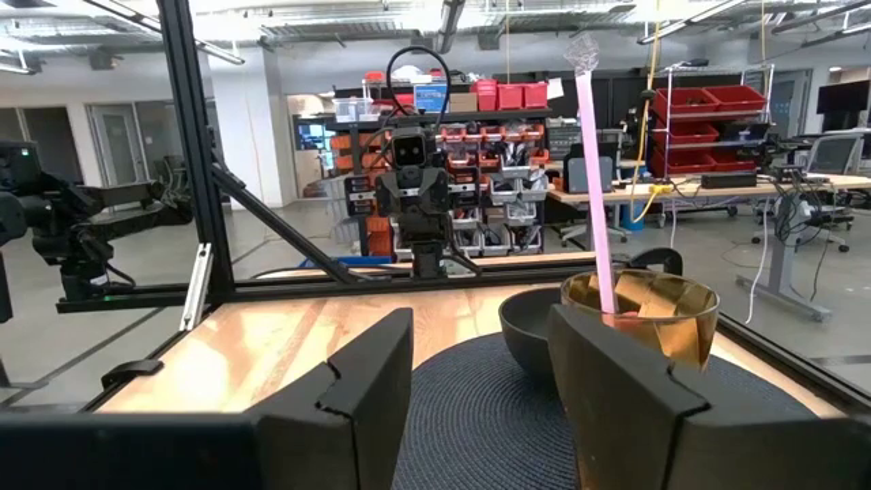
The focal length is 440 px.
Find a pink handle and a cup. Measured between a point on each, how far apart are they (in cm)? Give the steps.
Pink handle: pixel (581, 80), depth: about 20.9 cm
Cup: pixel (667, 305), depth: about 29.1 cm
Offset in the image plane: about 14.6 cm
Depth offset = 29.1 - 20.9 = 8.2 cm
Distance = sqrt(offset in the image plane^2 + depth offset^2) = sqrt(14.6^2 + 8.2^2) = 16.7 cm
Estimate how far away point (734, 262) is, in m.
3.489
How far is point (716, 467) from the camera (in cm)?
5.1
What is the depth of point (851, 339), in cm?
221.7
